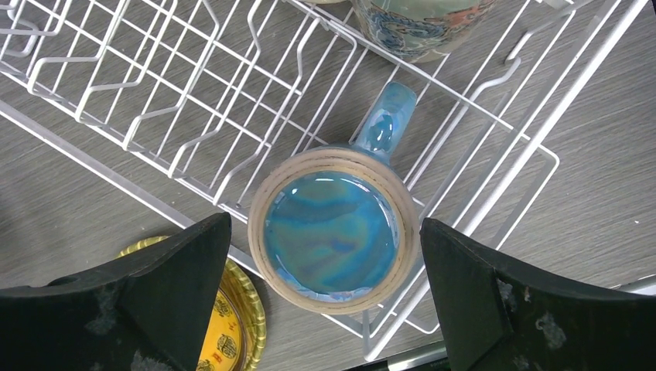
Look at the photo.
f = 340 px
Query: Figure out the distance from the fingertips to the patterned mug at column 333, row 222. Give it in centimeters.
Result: 0.6
